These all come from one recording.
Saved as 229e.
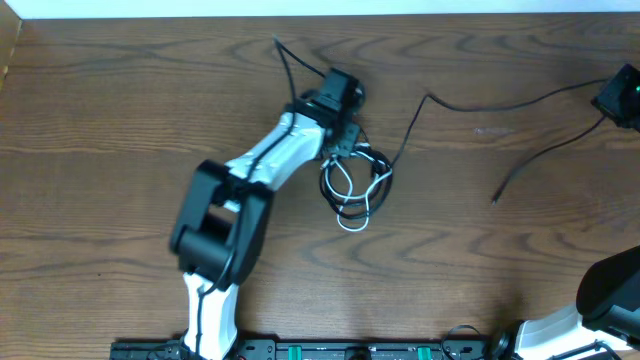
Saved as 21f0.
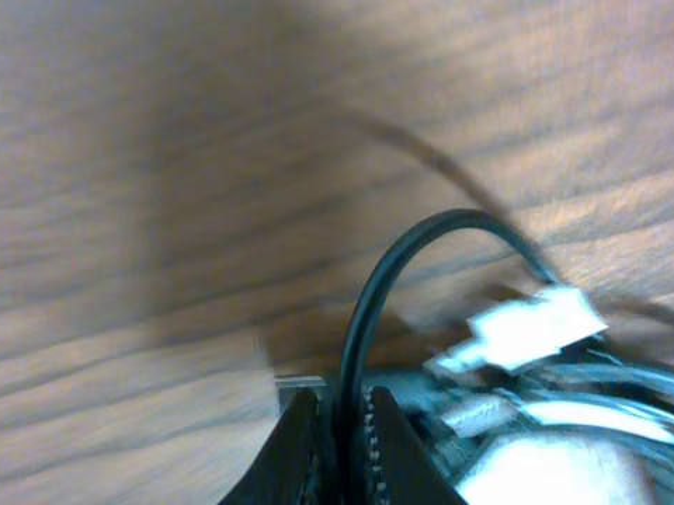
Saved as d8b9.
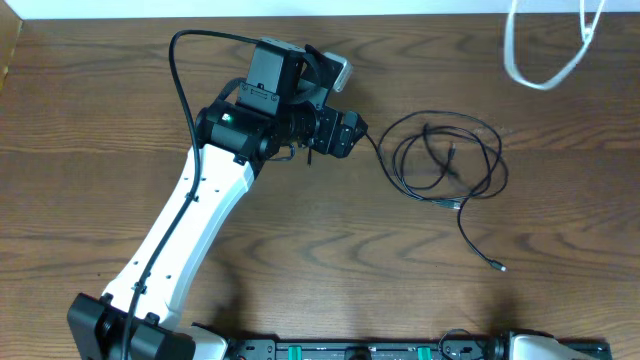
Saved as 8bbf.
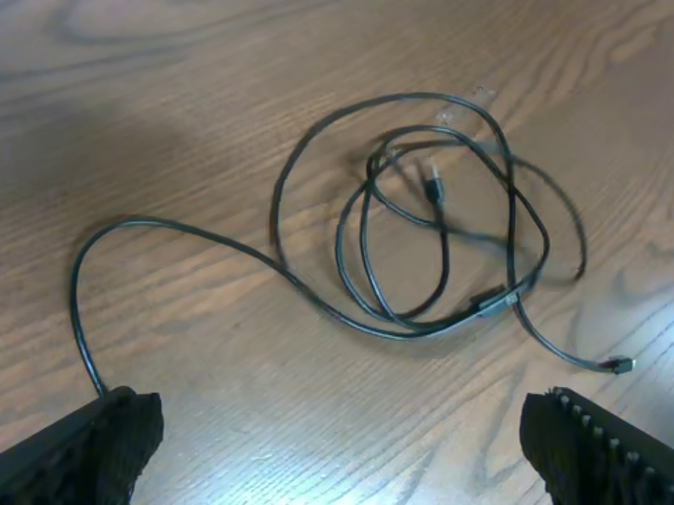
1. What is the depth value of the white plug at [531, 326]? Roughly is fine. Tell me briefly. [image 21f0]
Close to 13 centimetres.
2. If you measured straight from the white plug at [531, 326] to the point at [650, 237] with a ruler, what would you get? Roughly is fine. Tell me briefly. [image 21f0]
Close to 4 centimetres.
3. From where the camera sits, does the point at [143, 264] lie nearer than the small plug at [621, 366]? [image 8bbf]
Yes.
